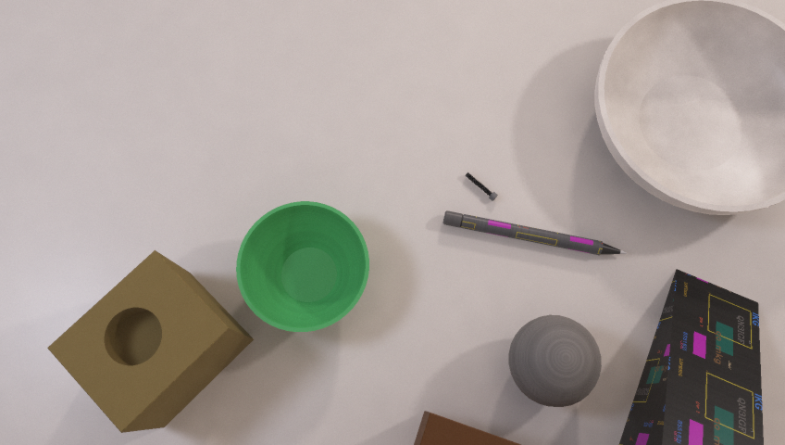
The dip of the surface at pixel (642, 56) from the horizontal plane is 30 deg.
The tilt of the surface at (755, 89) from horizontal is 27 deg.
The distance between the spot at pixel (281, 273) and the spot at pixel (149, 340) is 10.1cm.
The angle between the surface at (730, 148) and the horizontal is 1 deg.
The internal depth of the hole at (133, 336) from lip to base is 1.6cm.
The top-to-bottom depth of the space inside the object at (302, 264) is 3.4cm.
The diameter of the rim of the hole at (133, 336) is 3.4cm.
